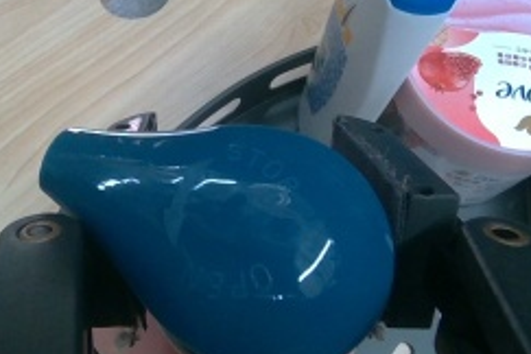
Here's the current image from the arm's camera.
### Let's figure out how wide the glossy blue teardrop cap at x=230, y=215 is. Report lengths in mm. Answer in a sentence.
Width-wise, the glossy blue teardrop cap at x=230, y=215 comes in at 46mm.

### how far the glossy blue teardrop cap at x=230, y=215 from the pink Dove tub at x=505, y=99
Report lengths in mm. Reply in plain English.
Straight-line distance, the glossy blue teardrop cap at x=230, y=215 to the pink Dove tub at x=505, y=99: 192mm.

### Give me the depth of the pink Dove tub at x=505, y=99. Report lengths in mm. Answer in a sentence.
The distance between the lens and the pink Dove tub at x=505, y=99 is 210mm.

